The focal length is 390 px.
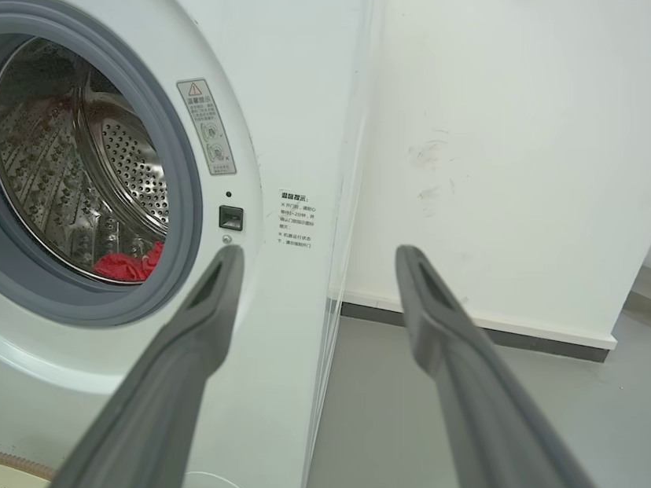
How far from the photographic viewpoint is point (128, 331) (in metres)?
0.435

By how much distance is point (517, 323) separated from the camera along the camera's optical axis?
976 mm

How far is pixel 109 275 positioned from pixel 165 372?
1.783ft

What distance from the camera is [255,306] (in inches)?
14.40

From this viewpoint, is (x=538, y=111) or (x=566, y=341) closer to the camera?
(x=538, y=111)

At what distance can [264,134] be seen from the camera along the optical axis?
30.0 centimetres

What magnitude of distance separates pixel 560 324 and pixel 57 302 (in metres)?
1.038

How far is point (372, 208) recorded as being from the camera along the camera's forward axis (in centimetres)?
93.3

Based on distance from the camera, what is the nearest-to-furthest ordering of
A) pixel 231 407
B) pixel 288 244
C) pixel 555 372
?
pixel 288 244 → pixel 231 407 → pixel 555 372

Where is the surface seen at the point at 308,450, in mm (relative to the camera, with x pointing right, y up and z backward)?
(-21, -249, -467)

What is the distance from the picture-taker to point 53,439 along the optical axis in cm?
51.3

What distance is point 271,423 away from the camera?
42.8cm

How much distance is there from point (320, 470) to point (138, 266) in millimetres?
444

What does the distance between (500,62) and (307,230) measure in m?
0.675

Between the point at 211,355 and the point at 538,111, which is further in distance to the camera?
the point at 538,111

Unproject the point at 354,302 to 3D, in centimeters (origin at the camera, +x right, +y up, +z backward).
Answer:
(7.6, -15.3, -103.1)

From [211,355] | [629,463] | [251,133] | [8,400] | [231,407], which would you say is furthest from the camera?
[629,463]

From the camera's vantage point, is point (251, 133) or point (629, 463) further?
point (629, 463)

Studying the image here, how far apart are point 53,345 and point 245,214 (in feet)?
1.071

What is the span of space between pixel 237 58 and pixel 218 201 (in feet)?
0.411

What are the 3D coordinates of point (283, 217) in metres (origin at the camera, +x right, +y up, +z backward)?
(-0.036, 0.023, -0.325)

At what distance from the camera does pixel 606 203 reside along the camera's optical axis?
0.842 meters

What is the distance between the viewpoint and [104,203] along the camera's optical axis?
67.9 cm
